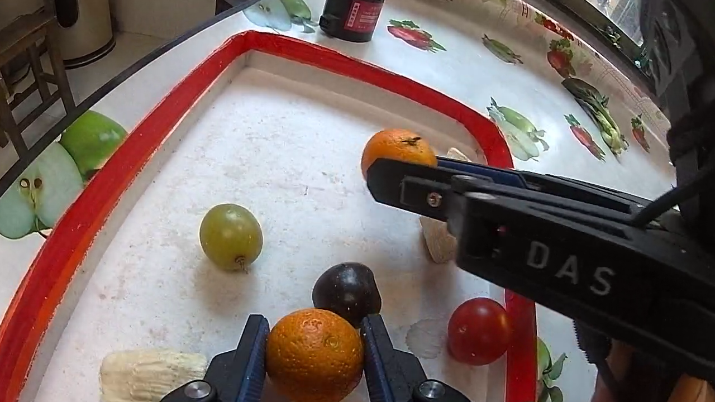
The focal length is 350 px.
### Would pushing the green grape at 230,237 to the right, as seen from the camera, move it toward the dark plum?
yes

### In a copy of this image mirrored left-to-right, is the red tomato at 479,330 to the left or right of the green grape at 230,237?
left

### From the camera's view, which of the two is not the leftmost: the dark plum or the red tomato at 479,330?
the red tomato

